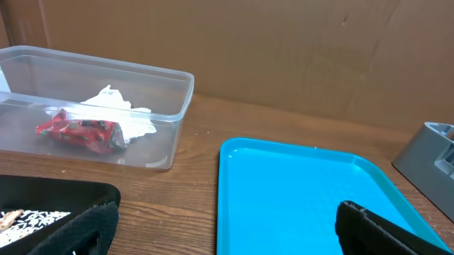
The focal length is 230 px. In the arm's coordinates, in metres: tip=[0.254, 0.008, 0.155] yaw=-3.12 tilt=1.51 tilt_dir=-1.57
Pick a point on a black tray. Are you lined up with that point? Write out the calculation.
Black tray: at (29, 193)
Where the gripper would land if it went straight down: below the image
Offset right in the image ≈ -0.186 m
Offset up in the image ≈ 0.109 m
Image right, in the arm's axes = (cos(yaw), sin(yaw)) = (cos(-3.12), sin(-3.12)) = (-1.000, -0.022)
Image up, in the arm's axes = (-sin(yaw), cos(yaw)) = (0.022, -1.000)
Move = offset right · image right + offset up · image up = -0.186 · (-1.000, -0.022) + 0.109 · (0.022, -1.000) = (0.188, -0.105) m
Target = tip + move = (0.254, 0.008) + (0.188, -0.105) = (0.442, -0.097) m
Length of the move = √(0.188² + (-0.105)²) = 0.215 m
Lined up (within 0.02 m)? 0.215 ≥ 0.02, so no
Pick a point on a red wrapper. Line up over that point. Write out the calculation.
Red wrapper: at (96, 134)
Where the gripper would land if it went straight down: below the image
Offset right in the image ≈ -0.155 m
Offset up in the image ≈ 0.195 m
Image right, in the arm's axes = (cos(yaw), sin(yaw)) = (cos(-3.12), sin(-3.12)) = (-1.000, -0.022)
Image up, in the arm's axes = (-sin(yaw), cos(yaw)) = (0.022, -1.000)
Move = offset right · image right + offset up · image up = -0.155 · (-1.000, -0.022) + 0.195 · (0.022, -1.000) = (0.159, -0.192) m
Target = tip + move = (0.254, 0.008) + (0.159, -0.192) = (0.413, -0.184) m
Length of the move = √(0.159² + (-0.192)²) = 0.249 m
Lined up before the move (within 0.02 m)? 0.249 ≥ 0.02, so no
